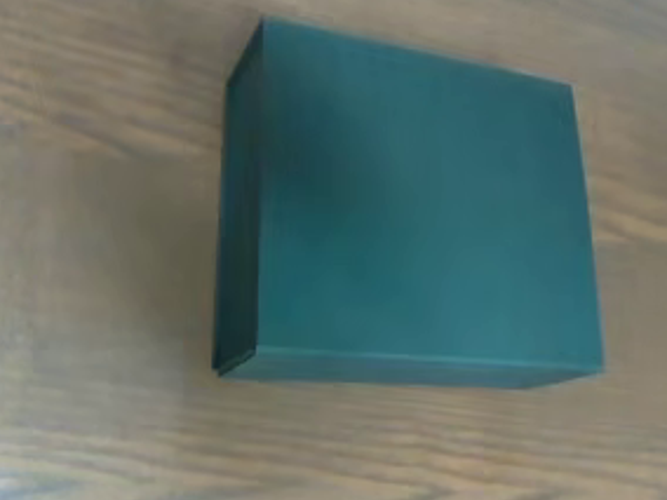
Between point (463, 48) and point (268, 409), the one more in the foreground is point (268, 409).
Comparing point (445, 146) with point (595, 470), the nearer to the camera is point (445, 146).
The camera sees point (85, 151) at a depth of 43.6 cm.
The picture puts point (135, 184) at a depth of 44.1 cm.
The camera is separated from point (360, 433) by 45.1 cm.
